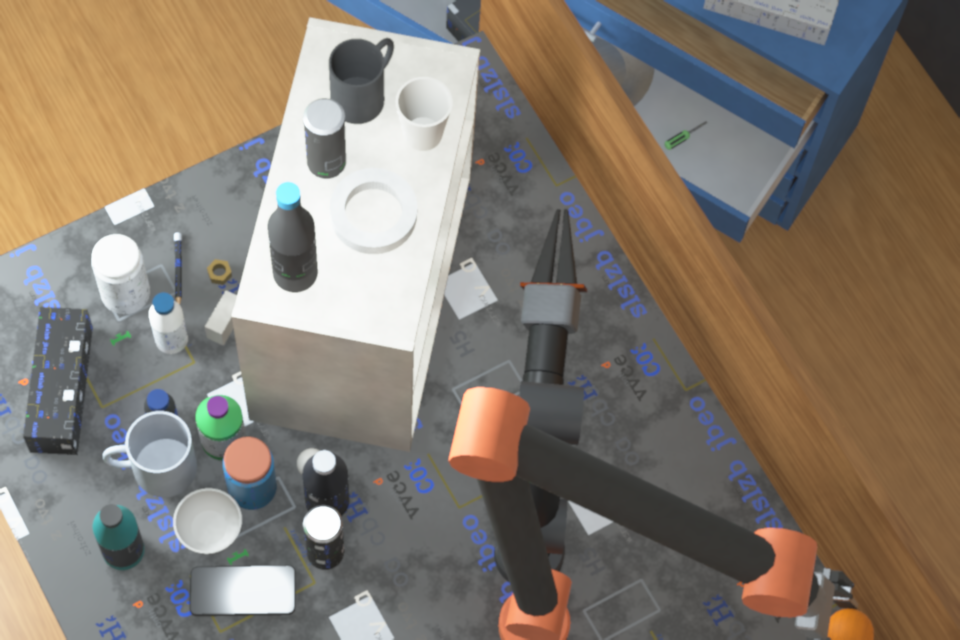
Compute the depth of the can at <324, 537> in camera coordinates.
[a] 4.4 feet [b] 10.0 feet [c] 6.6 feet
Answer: [b] 10.0 feet
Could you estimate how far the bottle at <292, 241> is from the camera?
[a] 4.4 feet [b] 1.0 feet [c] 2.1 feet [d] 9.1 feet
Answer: [d] 9.1 feet
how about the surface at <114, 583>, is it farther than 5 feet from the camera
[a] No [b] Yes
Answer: [b] Yes
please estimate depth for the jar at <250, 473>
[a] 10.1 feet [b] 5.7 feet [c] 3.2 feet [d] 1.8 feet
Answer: [a] 10.1 feet
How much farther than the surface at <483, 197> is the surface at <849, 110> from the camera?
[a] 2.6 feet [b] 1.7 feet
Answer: [b] 1.7 feet
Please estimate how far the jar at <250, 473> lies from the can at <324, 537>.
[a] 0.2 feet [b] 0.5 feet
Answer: [b] 0.5 feet
